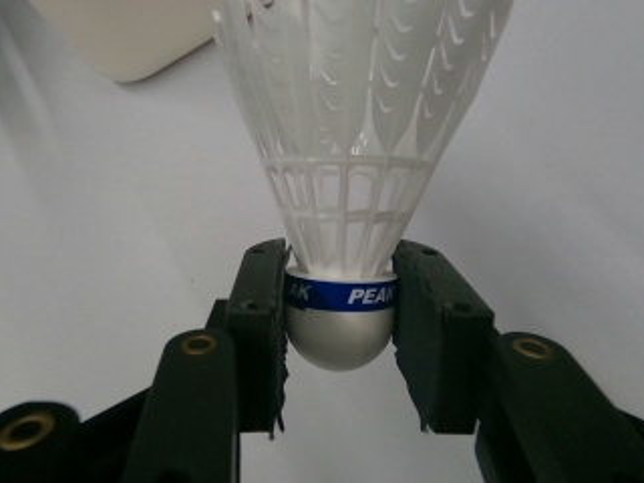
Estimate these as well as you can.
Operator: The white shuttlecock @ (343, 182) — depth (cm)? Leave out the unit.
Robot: 6.6
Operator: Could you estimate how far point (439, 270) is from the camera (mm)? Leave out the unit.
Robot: 84
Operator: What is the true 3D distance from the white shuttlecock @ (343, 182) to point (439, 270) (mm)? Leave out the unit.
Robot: 30
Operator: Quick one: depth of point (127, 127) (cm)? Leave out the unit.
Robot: 27.2
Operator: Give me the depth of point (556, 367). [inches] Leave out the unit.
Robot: 2.5
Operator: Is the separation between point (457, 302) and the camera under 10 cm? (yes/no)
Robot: yes
